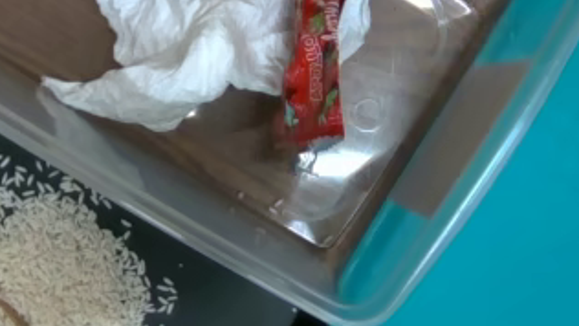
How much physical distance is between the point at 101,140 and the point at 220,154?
2.53 inches

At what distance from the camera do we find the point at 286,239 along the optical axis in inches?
12.99

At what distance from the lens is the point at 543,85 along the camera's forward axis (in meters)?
0.24

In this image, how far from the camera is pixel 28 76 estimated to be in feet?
1.03

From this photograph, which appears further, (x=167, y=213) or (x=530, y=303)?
(x=530, y=303)

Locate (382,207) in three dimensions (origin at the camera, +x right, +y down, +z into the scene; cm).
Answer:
(5.1, 2.5, 33.4)

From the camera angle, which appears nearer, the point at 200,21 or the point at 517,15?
the point at 200,21

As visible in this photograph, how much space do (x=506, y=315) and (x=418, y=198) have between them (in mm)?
118

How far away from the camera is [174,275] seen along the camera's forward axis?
13.05 inches

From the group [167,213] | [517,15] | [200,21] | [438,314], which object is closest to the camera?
[167,213]

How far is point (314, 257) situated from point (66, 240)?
139mm

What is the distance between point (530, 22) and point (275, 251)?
15.9cm

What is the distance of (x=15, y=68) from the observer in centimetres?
31.4

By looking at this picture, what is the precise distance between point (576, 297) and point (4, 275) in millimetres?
328

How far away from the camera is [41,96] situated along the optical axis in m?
0.31

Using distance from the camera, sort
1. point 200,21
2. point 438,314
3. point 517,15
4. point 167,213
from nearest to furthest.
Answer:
point 167,213 < point 200,21 < point 517,15 < point 438,314

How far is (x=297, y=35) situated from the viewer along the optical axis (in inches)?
10.99

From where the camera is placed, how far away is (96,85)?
0.29 meters

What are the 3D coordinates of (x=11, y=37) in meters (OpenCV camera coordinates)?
(-0.150, -0.067, 0.316)

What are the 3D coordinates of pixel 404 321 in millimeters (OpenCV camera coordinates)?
(66, 92, 343)

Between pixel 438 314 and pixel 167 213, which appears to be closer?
pixel 167 213

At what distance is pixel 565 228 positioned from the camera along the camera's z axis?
347 mm

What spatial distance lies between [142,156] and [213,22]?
0.278 ft
